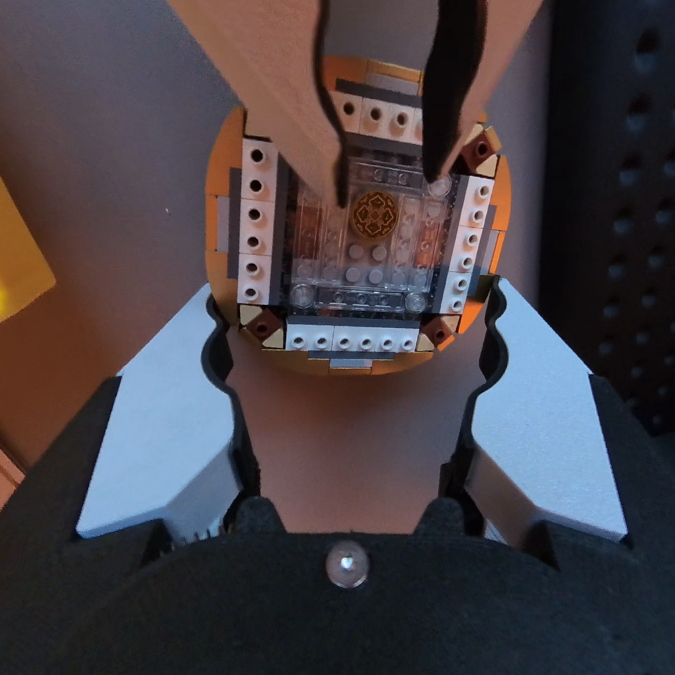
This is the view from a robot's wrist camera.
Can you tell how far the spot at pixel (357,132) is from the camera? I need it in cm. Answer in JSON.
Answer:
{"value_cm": 10}
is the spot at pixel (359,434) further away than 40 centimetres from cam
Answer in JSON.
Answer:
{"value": false}
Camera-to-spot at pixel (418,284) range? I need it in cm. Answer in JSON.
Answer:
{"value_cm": 13}
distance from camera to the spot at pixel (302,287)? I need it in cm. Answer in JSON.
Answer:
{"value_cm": 12}
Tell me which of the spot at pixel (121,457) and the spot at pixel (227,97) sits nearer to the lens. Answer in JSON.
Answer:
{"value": "spot at pixel (121,457)"}
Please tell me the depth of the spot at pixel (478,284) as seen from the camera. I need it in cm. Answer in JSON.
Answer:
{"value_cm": 13}
